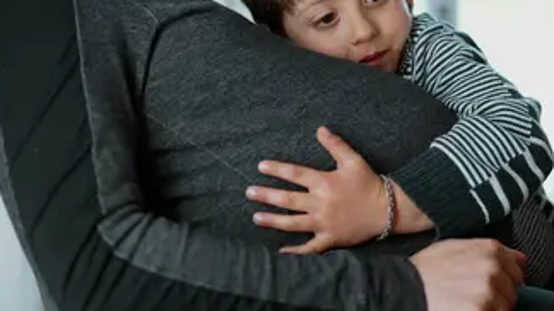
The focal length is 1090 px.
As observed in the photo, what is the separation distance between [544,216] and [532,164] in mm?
227

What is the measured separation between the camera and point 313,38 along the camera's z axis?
131 cm

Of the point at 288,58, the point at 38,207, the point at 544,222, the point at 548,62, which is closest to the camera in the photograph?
the point at 38,207

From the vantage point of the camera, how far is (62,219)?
75cm

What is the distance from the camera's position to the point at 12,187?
76 centimetres

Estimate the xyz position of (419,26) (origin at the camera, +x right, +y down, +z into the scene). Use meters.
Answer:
(0.17, -0.16, 1.31)

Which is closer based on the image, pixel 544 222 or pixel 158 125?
pixel 158 125

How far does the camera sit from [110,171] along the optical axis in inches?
30.0

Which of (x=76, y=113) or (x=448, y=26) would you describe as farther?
(x=448, y=26)

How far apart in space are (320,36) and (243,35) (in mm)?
418

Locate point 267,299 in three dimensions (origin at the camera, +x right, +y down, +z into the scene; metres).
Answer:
(-0.01, 0.10, 0.75)

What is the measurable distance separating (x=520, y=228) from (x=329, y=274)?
0.43m

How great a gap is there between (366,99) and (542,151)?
20cm

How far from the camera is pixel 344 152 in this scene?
87cm

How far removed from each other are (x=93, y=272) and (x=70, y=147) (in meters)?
0.09

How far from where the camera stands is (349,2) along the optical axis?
127 cm

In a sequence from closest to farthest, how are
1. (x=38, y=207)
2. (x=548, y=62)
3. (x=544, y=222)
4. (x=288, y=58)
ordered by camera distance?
(x=38, y=207)
(x=288, y=58)
(x=544, y=222)
(x=548, y=62)

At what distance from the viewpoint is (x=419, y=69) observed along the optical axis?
4.12 feet

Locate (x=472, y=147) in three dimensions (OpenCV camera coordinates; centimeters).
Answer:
(17, -1, 93)

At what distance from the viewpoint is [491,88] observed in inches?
42.0

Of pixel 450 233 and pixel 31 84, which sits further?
pixel 450 233

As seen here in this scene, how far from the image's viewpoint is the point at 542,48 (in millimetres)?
3244

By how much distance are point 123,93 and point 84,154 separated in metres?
0.07
